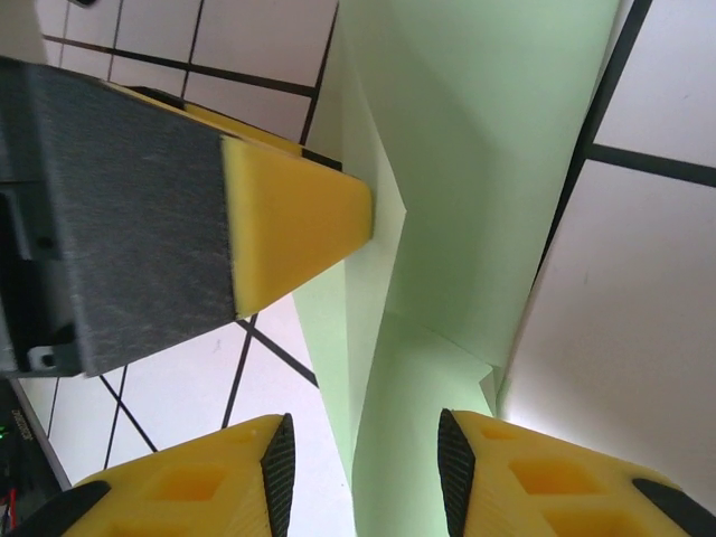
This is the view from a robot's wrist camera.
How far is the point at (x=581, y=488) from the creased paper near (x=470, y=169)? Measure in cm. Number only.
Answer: 8.8
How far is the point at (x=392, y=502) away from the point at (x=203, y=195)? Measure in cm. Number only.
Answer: 11.5
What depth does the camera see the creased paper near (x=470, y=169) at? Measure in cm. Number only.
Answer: 12.8
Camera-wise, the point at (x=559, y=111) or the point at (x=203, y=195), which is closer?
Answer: point at (x=203, y=195)
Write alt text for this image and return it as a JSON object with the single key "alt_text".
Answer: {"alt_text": "Pale green folded paper on a white surface with dark grid lines, with yellow and black gripper fingers at the bottom and a yellow and dark grey part at the left."}
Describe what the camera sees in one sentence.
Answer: Two yellow gripper fingers with black ridged pads reach over a folded piece of pale green paper or card on a white surface with dark grid lines, while a yellow and dark grey device part comes in from the left.
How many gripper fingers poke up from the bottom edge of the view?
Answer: Two fingers.
